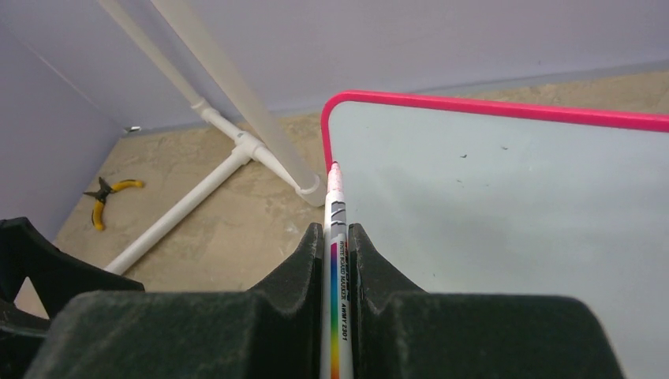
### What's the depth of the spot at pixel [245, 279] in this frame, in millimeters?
486

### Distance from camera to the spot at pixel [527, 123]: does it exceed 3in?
yes

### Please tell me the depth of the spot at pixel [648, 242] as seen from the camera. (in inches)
6

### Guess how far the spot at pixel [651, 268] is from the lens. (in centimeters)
17

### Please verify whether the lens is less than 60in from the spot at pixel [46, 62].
yes

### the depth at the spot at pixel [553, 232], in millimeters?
189

